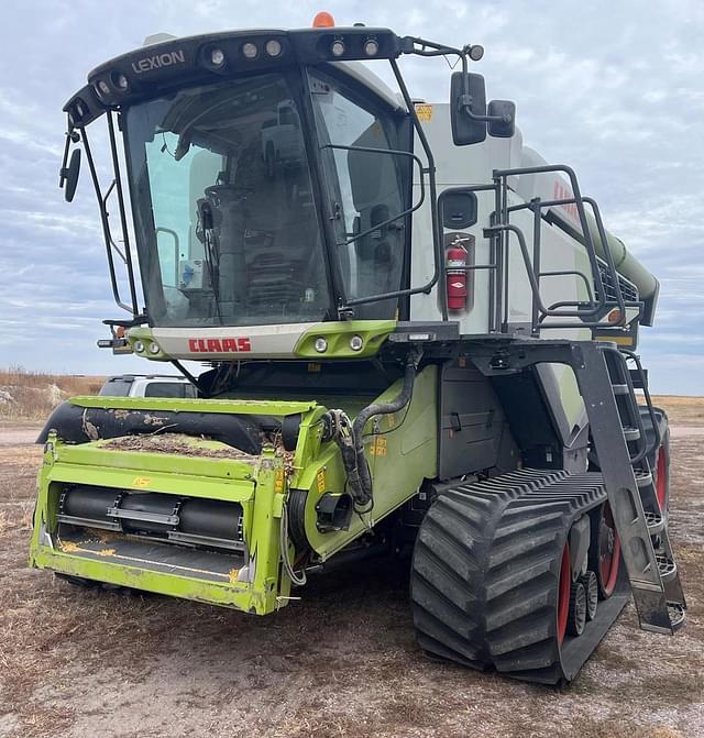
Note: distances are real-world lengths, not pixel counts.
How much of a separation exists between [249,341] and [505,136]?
72.6 inches

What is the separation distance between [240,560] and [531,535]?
4.92ft

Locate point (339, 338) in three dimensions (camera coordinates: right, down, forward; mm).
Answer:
(-72, -174, 4508)

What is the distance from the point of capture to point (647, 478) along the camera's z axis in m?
4.79

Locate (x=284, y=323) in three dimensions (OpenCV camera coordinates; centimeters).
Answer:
(-39, -26, 463)

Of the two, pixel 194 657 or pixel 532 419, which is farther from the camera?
pixel 532 419

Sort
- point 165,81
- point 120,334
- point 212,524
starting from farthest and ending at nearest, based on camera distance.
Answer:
point 120,334 > point 165,81 > point 212,524

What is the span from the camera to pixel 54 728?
350 centimetres

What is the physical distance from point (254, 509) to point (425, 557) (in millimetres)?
1042

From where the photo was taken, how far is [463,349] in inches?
193

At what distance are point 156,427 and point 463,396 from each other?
2.04 metres

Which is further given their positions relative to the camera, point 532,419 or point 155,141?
point 532,419

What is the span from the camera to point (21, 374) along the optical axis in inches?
1159

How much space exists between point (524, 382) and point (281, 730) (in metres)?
2.98

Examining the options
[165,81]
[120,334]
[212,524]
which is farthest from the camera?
[120,334]

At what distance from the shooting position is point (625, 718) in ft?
12.0

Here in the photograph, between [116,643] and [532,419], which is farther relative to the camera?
[532,419]

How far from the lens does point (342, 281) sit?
448cm

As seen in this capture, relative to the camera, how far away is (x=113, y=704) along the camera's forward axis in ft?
12.3

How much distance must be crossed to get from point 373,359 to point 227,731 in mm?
2265

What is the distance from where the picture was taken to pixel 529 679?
3.99 m

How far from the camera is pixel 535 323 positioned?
490cm

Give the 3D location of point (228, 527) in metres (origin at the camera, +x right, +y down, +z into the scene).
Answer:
(-0.61, 0.77, 3.89)
